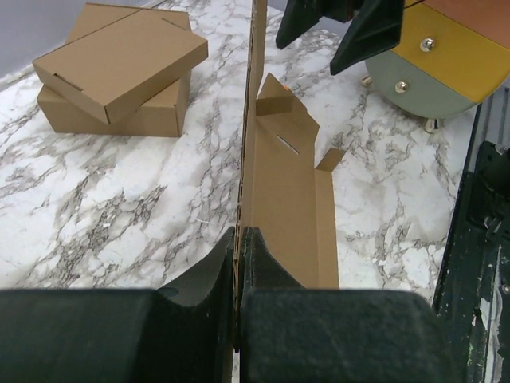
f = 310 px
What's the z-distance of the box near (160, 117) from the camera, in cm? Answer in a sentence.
The distance between the lens and the box near (160, 117) is 44.8 cm.
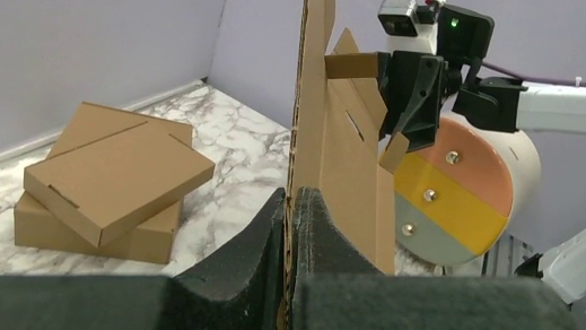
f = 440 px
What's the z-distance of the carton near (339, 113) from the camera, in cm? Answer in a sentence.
The distance between the lens and the carton near (339, 113) is 36.0 cm.
